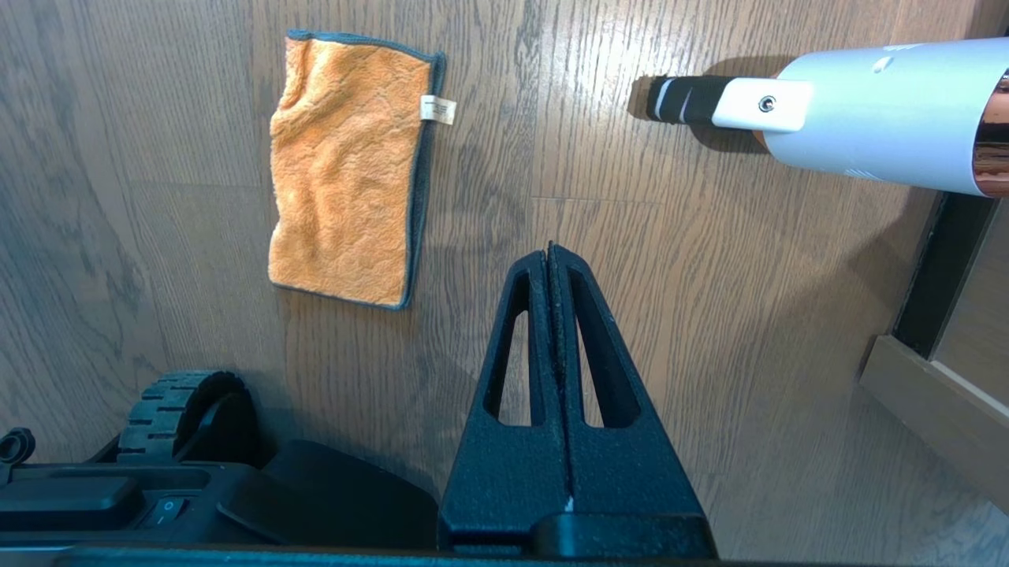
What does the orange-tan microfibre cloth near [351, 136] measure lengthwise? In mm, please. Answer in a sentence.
The length of the orange-tan microfibre cloth near [351, 136] is about 235mm.
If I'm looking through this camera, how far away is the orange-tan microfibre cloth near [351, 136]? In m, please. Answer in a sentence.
Along the camera's viewing axis, the orange-tan microfibre cloth near [351, 136] is 0.446m out.
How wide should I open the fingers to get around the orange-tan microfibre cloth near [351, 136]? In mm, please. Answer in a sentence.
The width of the orange-tan microfibre cloth near [351, 136] is 139mm.
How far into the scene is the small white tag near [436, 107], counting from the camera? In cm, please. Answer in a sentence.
Relative to the camera, the small white tag near [436, 107] sits at a depth of 43.6cm.
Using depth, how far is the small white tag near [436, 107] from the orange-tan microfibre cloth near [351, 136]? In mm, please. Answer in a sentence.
From the small white tag near [436, 107] to the orange-tan microfibre cloth near [351, 136] it is 79mm.
